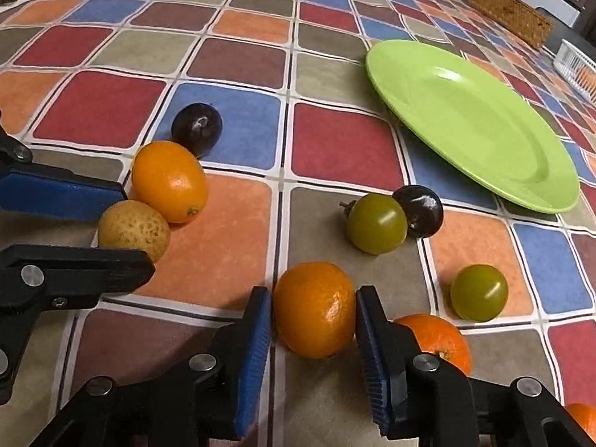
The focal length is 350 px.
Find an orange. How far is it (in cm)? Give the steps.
Location: (315, 296)
Edge pixels: (314, 261), (314, 358)
Span in pixels = 358 − 261 = 97 px
True span ≈ 3.4 cm
Distance from the camera = focal length × true span ÷ span in pixels = 350 × 3.4 ÷ 97 = 12.3 cm
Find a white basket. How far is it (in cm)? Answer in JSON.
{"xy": [588, 80], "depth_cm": 58.5}
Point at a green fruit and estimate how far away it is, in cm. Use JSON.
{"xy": [480, 288], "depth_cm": 14.2}
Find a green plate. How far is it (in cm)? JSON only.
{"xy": [471, 118], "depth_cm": 28.5}
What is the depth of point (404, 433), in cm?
6.6
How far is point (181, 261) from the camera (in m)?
0.135
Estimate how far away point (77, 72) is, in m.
0.192
